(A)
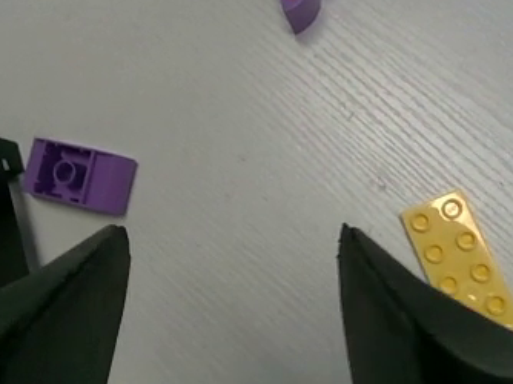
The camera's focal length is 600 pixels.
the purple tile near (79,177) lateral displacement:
93 mm left
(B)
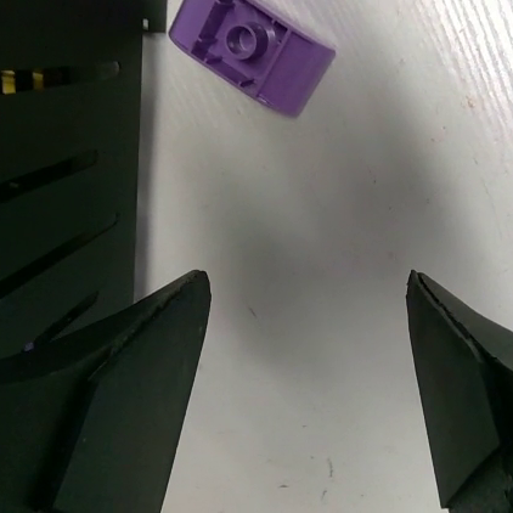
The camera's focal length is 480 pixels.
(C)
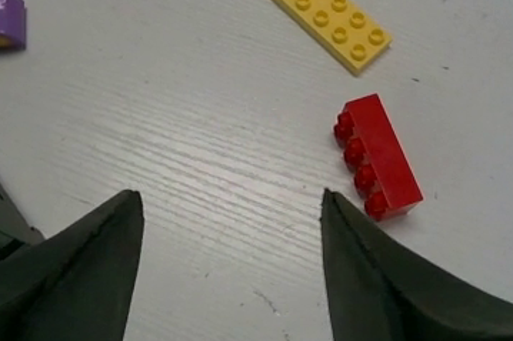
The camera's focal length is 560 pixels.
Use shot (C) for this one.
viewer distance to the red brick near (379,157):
296 mm
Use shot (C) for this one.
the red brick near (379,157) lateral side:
Right
